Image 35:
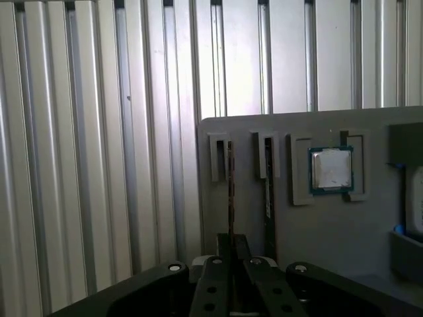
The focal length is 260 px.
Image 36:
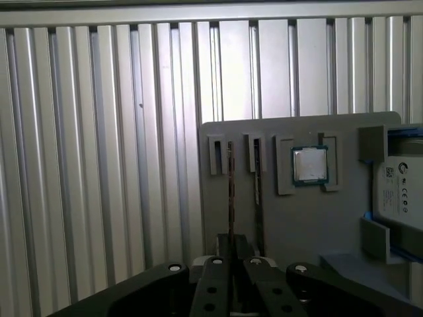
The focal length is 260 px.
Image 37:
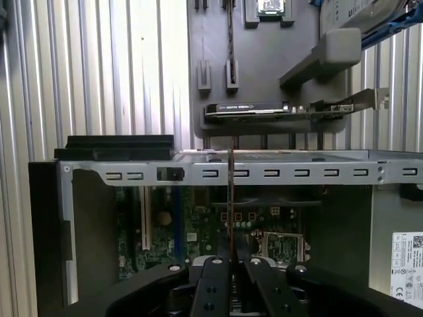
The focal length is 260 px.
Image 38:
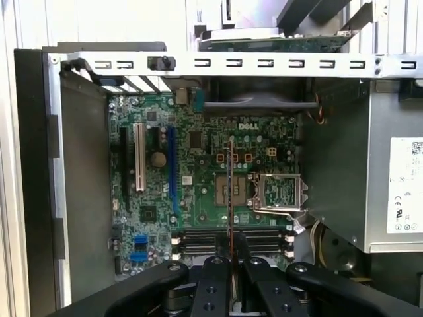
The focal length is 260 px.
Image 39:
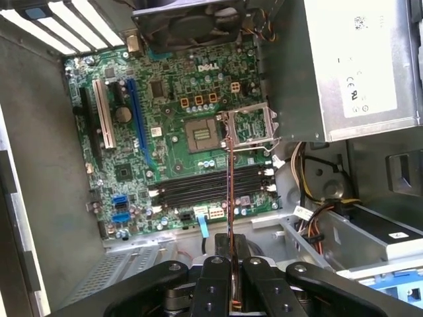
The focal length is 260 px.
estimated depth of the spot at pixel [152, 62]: 334 mm
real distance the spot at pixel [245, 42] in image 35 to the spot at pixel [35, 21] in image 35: 169 mm
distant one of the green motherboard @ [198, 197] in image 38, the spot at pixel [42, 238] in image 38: the green motherboard @ [198, 197] in image 38
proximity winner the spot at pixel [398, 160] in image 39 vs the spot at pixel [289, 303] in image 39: the spot at pixel [289, 303] in image 39
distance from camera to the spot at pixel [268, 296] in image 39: 84 mm
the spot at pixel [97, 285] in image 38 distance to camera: 306 mm
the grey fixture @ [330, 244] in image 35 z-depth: 217 mm
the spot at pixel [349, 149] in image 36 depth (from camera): 254 mm
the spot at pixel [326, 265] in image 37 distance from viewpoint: 292 mm
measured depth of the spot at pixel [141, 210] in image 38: 347 mm
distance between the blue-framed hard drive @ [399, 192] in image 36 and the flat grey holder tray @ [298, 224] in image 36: 91 mm
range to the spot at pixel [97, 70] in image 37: 342 mm
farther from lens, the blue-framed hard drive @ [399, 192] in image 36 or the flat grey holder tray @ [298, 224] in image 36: the flat grey holder tray
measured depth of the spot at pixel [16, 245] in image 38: 357 mm
